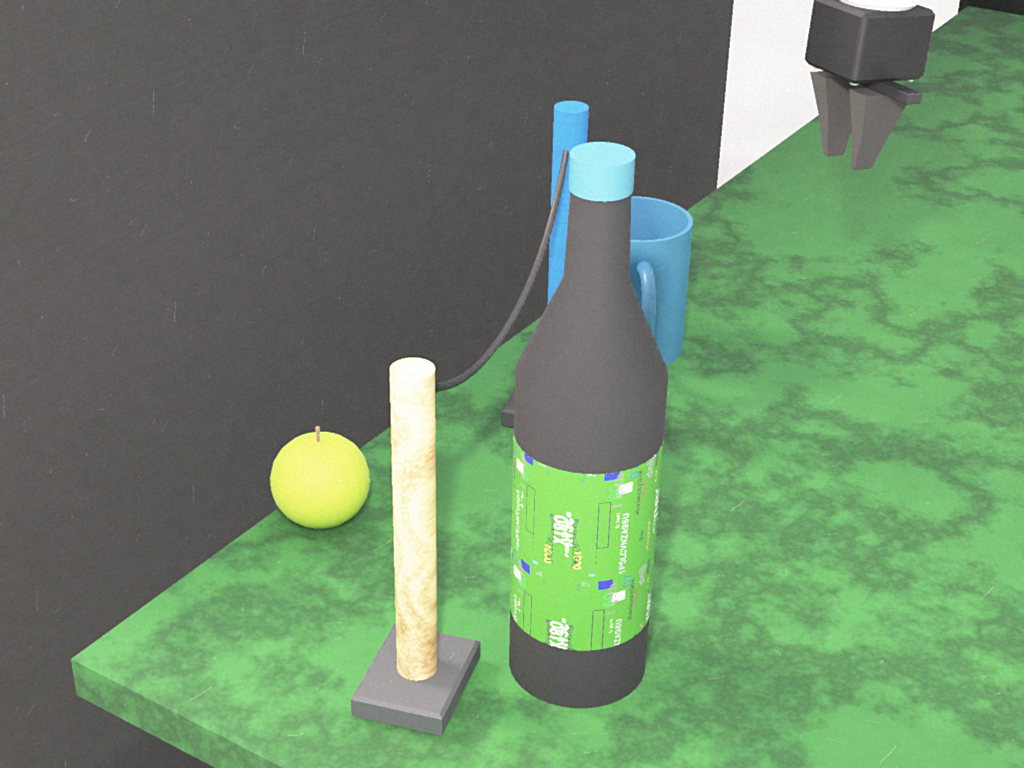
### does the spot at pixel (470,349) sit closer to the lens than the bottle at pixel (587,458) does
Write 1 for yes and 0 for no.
0

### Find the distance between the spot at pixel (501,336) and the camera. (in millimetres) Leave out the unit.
895

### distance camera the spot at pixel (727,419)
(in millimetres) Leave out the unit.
1094

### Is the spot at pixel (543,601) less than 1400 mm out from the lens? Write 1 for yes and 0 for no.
1

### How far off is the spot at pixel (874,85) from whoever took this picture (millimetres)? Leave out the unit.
865

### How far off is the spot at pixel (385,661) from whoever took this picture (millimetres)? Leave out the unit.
841

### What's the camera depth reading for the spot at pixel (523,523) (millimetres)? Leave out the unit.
794

